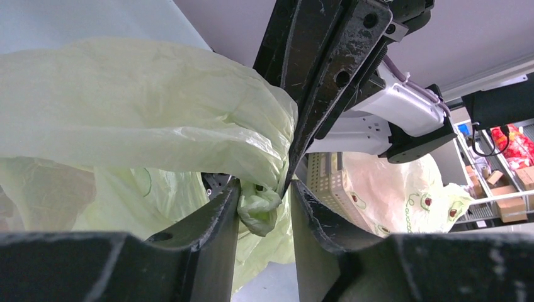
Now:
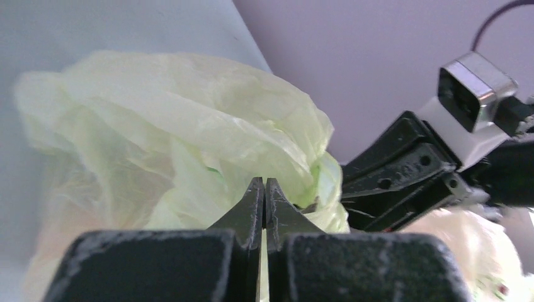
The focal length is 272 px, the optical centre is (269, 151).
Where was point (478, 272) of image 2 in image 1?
[410, 193]
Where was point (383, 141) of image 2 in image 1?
moved
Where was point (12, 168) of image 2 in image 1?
out of view
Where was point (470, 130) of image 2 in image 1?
moved
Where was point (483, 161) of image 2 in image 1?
moved
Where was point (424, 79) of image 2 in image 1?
hidden
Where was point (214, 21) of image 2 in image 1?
out of view
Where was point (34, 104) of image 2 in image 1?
out of view
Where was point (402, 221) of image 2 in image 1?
moved
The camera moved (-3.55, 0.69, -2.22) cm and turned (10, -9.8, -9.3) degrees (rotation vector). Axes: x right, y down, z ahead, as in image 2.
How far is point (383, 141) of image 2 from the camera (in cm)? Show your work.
Match in image 1: it moved, so can't triangulate
Depth by eye ≈ 22.2 cm
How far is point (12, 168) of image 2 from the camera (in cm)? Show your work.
Match in image 1: out of view, so can't triangulate
Depth by eye ≈ 25.0 cm
